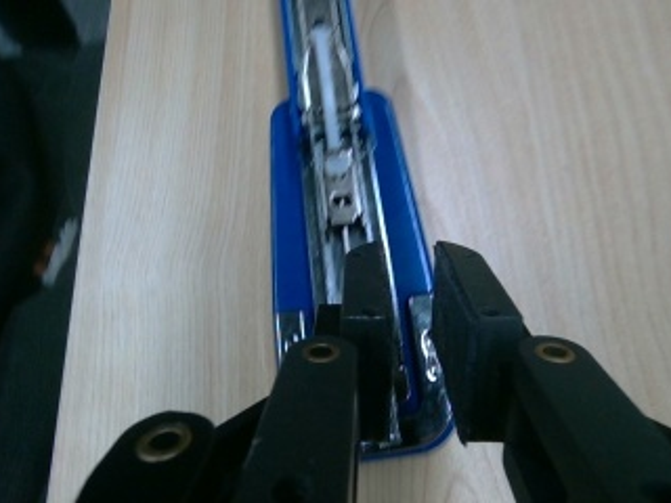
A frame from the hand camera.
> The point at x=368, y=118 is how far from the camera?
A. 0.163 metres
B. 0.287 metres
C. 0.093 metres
A. 0.163 metres
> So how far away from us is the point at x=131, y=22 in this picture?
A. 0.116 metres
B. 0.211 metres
B. 0.211 metres
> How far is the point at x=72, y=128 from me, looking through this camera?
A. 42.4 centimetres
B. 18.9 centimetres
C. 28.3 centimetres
C. 28.3 centimetres
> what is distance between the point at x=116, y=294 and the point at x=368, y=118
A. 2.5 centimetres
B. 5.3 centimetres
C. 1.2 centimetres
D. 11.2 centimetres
D. 11.2 centimetres
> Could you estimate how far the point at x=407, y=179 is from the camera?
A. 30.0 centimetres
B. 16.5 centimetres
B. 16.5 centimetres
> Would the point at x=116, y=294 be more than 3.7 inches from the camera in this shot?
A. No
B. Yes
B. Yes
